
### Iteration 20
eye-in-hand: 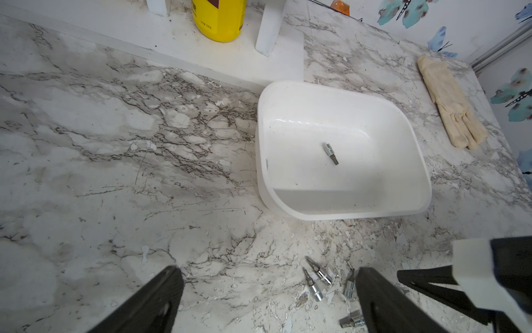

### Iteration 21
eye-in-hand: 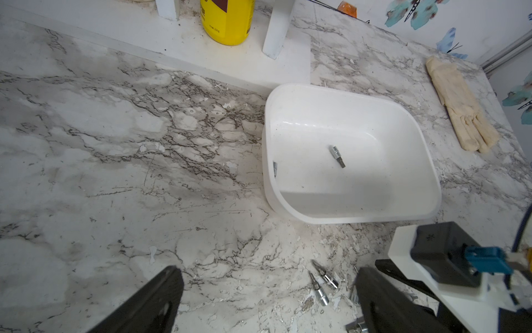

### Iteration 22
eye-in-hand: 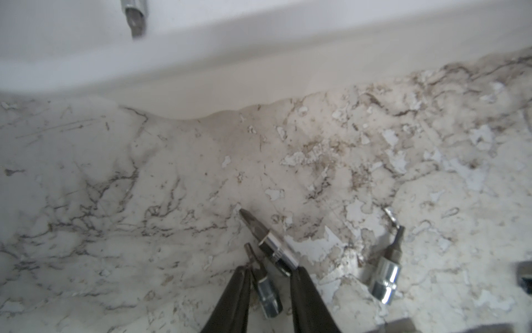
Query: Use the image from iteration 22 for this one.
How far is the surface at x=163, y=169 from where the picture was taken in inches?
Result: 4.0 inches
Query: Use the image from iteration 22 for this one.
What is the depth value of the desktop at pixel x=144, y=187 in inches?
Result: 4.0 inches
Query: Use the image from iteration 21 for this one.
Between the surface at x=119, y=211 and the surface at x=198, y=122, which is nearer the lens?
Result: the surface at x=119, y=211
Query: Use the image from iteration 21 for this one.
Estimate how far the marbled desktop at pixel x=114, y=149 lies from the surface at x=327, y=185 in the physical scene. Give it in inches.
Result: 10.7 inches
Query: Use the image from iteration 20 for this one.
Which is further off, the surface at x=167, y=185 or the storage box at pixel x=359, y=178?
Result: the storage box at pixel x=359, y=178
